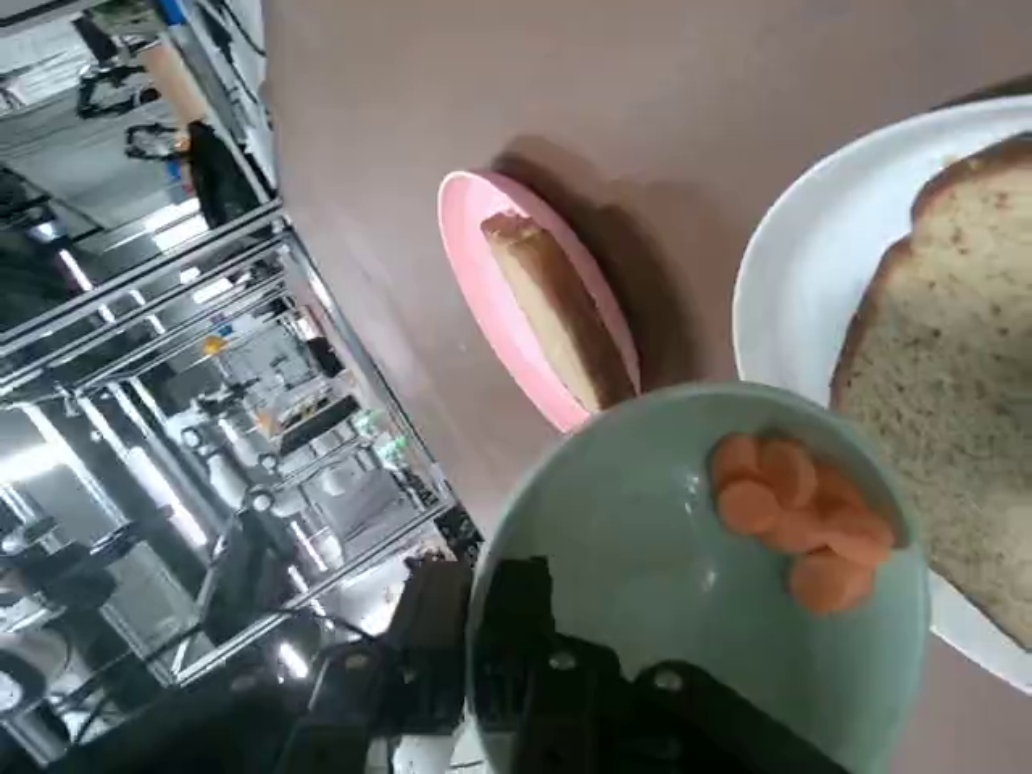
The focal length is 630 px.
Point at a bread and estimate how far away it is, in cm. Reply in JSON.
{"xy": [932, 374], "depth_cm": 15.8}
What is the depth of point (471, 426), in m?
0.96
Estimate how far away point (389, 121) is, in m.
0.49
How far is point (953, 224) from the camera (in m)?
0.13
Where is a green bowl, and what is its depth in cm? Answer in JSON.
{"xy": [657, 584], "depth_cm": 17.7}
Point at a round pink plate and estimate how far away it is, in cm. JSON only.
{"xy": [471, 197], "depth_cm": 38.6}
